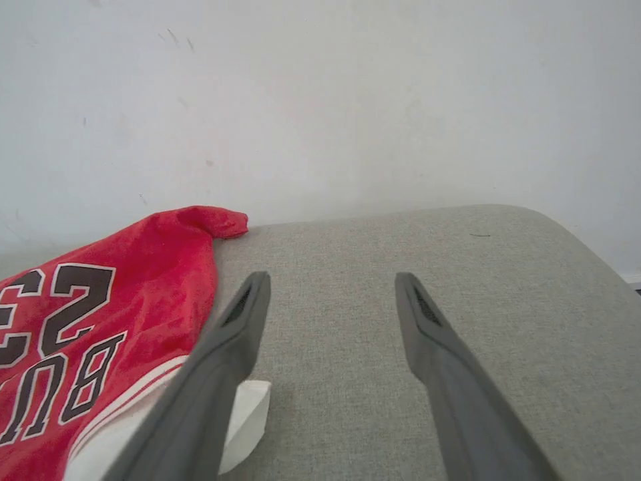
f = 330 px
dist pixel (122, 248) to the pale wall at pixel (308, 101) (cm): 28.2
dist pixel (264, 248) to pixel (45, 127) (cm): 37.3
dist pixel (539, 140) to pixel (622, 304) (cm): 28.7
